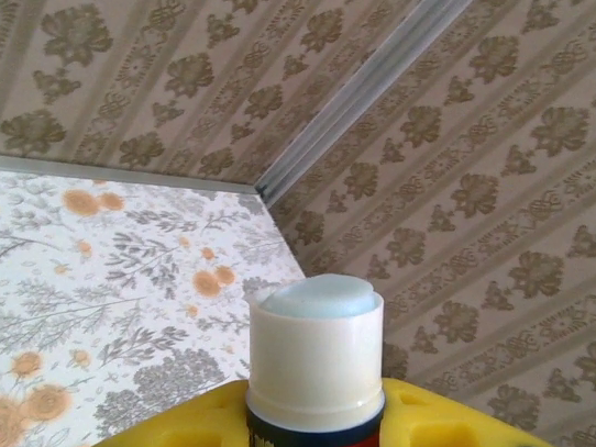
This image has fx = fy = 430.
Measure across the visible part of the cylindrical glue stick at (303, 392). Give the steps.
Actual size ≈ 2.3 cm
Edges: (247, 392), (382, 392)
Size in the image = 382 - 247 = 135 px
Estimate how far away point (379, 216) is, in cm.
72.4
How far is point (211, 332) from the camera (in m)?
0.528
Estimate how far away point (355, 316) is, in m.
0.065
